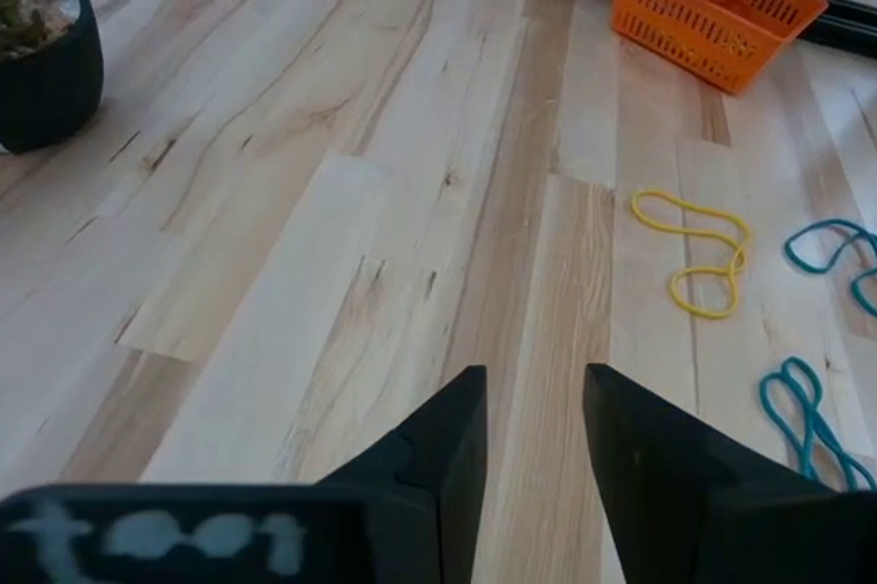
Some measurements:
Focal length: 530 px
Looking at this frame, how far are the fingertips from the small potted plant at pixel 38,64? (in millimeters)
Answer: 285 mm
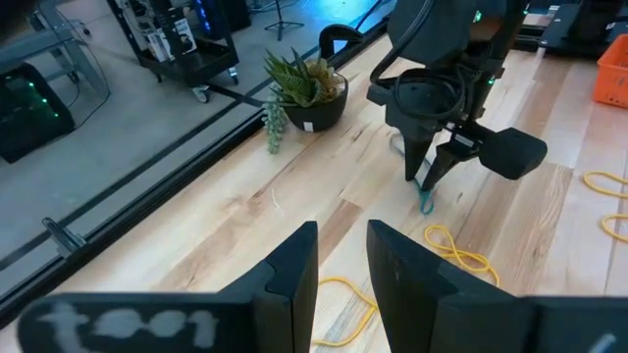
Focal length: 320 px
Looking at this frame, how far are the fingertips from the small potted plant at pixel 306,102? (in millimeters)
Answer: 335 mm
